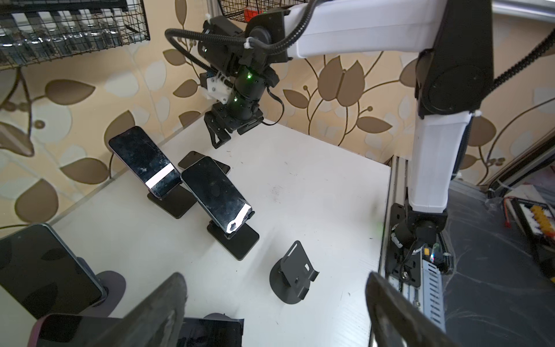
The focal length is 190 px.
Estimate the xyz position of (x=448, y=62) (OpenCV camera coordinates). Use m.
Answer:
(0.187, -0.113, 0.212)

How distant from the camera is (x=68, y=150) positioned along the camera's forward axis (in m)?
0.454

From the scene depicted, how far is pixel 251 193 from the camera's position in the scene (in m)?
0.545

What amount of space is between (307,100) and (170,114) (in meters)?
0.490

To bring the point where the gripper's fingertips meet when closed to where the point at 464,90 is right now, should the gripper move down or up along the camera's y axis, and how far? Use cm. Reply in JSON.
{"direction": "up", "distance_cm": 13.9}

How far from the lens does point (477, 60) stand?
7.97 inches

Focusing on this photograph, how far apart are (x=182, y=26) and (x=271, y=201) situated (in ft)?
1.879

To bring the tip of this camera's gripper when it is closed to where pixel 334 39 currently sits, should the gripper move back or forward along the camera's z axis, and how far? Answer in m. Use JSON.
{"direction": "forward", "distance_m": 0.158}

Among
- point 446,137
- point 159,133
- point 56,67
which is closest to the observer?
point 446,137

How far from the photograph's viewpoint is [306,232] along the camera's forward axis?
48.4 centimetres

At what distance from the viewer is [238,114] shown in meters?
0.391

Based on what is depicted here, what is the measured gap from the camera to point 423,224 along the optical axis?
379 millimetres

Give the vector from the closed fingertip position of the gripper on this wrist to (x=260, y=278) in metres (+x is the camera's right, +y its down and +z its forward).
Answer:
(-0.034, 0.159, 0.316)

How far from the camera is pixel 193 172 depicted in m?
0.377

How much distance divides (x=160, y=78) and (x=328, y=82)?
536 millimetres

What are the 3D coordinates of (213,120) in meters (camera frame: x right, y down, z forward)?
(-0.131, -0.101, 0.398)

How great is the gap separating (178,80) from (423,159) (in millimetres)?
715

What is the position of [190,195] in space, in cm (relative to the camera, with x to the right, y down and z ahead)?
(-23.2, 5.6, 51.7)

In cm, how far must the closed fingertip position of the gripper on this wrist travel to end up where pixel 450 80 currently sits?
27.9

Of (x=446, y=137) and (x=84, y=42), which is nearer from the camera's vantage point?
(x=446, y=137)

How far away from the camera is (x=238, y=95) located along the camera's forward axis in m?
0.364

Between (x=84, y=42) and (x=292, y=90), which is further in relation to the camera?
(x=292, y=90)

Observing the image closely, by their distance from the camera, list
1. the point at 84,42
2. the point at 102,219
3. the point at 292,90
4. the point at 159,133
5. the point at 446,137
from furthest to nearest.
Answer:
1. the point at 292,90
2. the point at 159,133
3. the point at 102,219
4. the point at 84,42
5. the point at 446,137

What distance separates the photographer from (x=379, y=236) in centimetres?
49.3

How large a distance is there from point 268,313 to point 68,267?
13.23 inches

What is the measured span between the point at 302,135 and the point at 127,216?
57.6 cm

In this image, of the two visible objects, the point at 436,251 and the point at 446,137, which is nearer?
the point at 446,137
